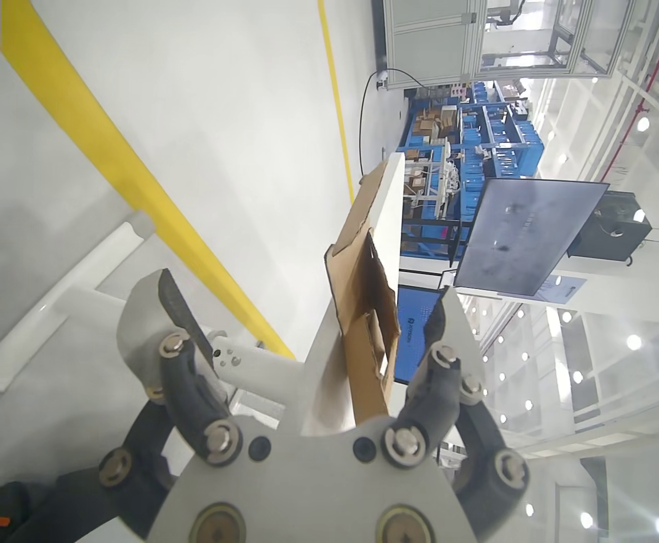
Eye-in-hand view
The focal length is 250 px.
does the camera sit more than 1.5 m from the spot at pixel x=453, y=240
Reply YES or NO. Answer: YES
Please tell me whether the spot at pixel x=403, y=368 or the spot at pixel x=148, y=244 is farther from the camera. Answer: spot at pixel x=403, y=368
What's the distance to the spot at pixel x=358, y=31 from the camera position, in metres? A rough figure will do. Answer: 1.7
